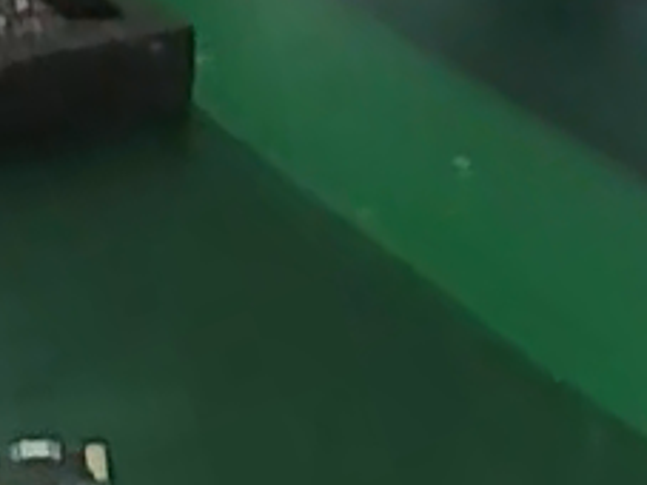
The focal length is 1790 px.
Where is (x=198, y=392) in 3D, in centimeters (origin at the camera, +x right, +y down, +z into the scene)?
(-3.6, 4.3, 51.8)

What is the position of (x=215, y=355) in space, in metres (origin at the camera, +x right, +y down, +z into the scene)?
(-0.032, 0.034, 0.535)

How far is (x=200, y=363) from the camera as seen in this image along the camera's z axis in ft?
1.742

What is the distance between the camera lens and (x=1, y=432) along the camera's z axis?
0.489m

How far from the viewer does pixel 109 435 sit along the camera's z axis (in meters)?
0.496

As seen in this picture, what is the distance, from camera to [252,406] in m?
0.510

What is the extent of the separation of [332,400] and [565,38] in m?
0.559

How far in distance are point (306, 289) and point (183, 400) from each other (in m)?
0.068

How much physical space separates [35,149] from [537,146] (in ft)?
0.623

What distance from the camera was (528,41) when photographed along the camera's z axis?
1.067 metres

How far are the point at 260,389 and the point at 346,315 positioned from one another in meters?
0.040

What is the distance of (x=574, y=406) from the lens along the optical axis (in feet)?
1.722

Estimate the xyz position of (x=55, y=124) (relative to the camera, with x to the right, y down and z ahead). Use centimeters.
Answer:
(-9.8, -4.3, 65.0)

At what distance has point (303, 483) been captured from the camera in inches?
19.16

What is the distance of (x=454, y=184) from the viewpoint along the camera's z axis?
27.33 inches

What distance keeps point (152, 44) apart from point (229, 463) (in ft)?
0.752

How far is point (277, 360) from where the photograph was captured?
1.732ft
